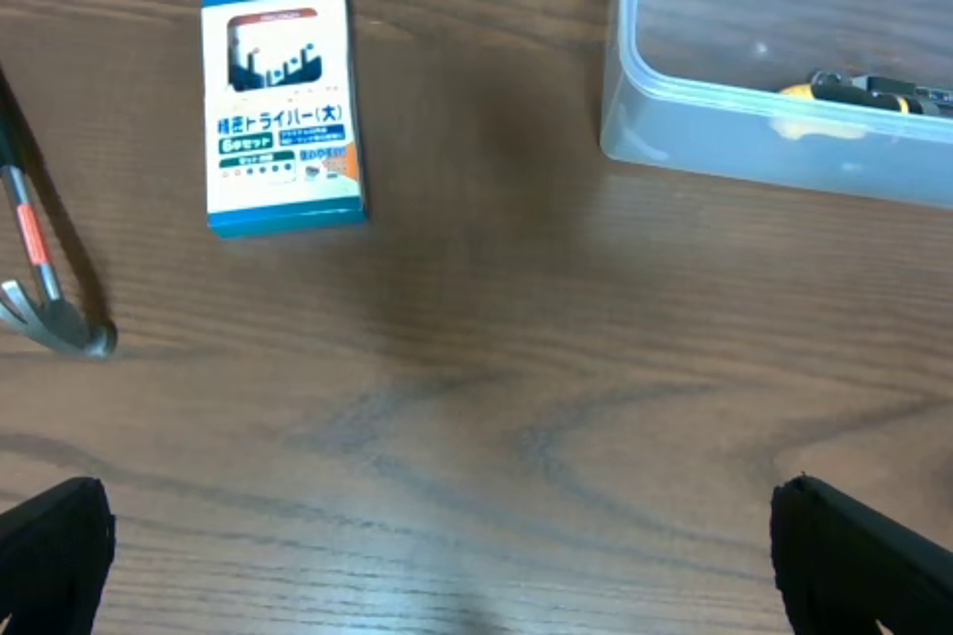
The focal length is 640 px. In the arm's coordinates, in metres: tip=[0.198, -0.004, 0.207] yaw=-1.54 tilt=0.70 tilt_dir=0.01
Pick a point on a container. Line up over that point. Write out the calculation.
Container: pixel (942, 6)
Spot straight below the gripper: (451, 458)
Gap right in the image ≈ 0.280 m
Gap up in the image ≈ 0.252 m
Image right, in the arm's axes = (cos(yaw), sin(yaw)) = (cos(-1.54), sin(-1.54)) = (0.031, -1.000)
Image up, in the arm's axes = (-sin(yaw), cos(yaw)) = (1.000, 0.031)
Move = gap right * image right + gap up * image up = 0.280 * (0.031, -1.000) + 0.252 * (1.000, 0.031) = (0.261, -0.272) m
Target = tip + move = (0.198, -0.004) + (0.261, -0.272) = (0.459, -0.276) m
Distance to move = sqrt(0.261^2 + (-0.272)^2) = 0.377 m
Lined up before moving (within 0.02 m)? 0.377 >= 0.02, so no
